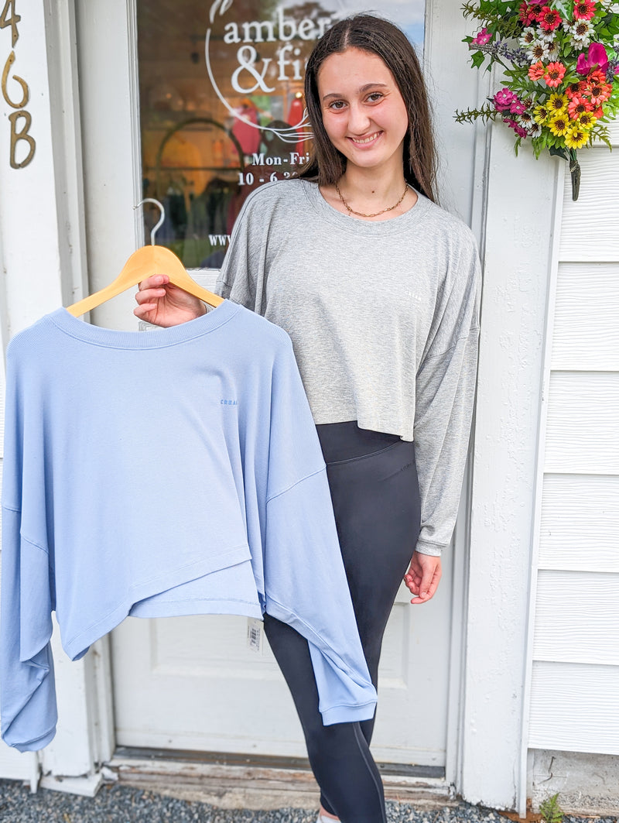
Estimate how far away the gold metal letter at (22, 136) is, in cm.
145.3
